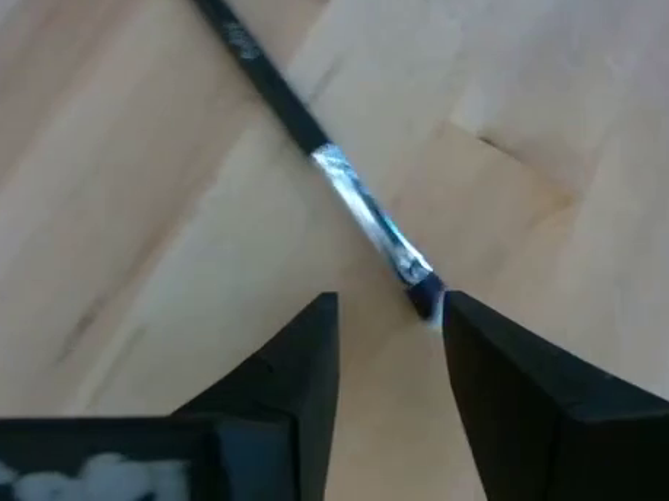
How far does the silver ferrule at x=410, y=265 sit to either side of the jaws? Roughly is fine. For the silver ferrule: 4 millimeters right.
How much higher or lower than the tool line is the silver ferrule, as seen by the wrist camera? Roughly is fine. That's 6 millimeters up, gripper frame.
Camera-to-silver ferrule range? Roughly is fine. 120 millimeters from the camera.
